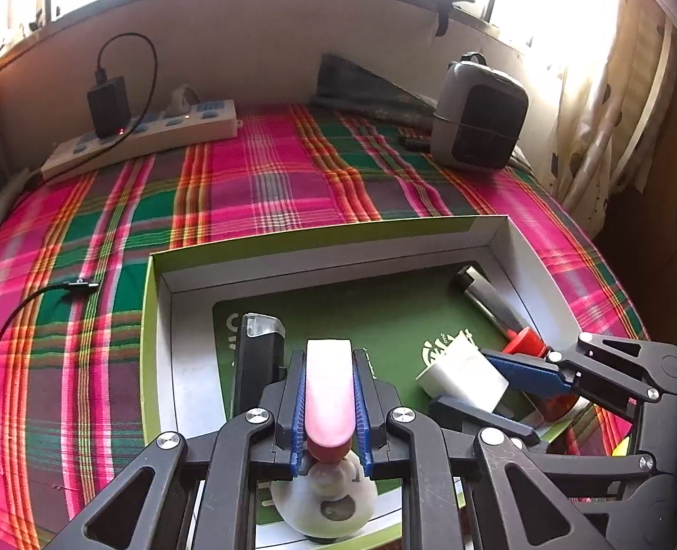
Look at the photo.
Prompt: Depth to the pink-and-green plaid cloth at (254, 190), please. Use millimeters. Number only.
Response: 220

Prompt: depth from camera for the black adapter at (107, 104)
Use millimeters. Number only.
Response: 200

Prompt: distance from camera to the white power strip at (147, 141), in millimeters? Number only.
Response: 239

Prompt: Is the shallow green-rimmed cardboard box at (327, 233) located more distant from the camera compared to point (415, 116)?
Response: No.

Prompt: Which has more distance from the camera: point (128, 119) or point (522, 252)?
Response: point (128, 119)

